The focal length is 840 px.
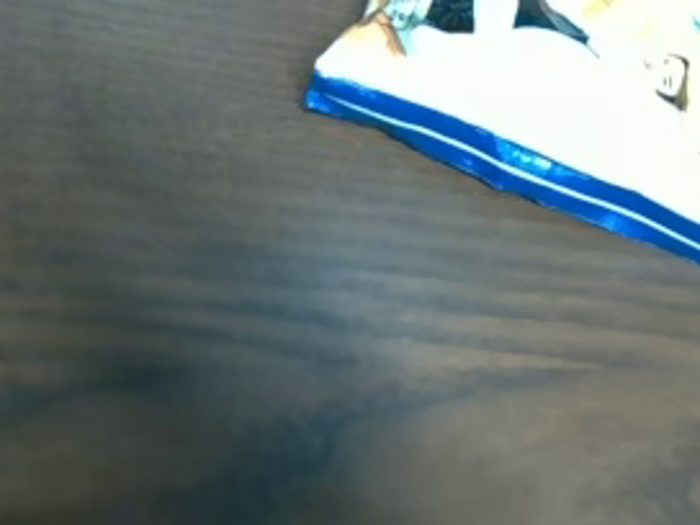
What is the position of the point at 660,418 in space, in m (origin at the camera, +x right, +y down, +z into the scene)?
(0.084, 0.042, 0.219)

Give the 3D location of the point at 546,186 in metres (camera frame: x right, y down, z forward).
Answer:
(0.056, -0.021, 0.235)

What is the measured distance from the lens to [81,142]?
21.8 centimetres

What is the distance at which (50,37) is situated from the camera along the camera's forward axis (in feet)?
0.755

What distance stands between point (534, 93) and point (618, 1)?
4.0cm

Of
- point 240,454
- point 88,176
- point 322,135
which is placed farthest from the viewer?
point 322,135

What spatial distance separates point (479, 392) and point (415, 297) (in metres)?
0.030

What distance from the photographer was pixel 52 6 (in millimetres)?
235

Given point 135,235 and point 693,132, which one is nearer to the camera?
point 135,235

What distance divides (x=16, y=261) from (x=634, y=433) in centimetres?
16.0

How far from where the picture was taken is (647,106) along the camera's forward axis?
0.231 meters

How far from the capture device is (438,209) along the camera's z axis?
0.234 metres

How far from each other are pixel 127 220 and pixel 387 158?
0.239 feet

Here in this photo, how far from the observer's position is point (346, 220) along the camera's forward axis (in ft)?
0.740

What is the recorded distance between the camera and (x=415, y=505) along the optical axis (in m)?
0.194

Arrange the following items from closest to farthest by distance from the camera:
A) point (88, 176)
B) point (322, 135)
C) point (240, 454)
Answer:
point (240, 454) < point (88, 176) < point (322, 135)

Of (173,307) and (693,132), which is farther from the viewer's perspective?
(693,132)

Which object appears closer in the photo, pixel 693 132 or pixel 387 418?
pixel 387 418

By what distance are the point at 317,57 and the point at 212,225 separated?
0.064 meters

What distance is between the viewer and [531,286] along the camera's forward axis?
0.752 feet

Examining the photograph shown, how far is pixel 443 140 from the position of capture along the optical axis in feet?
0.764

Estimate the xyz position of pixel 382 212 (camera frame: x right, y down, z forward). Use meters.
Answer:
(0.009, -0.013, 0.229)
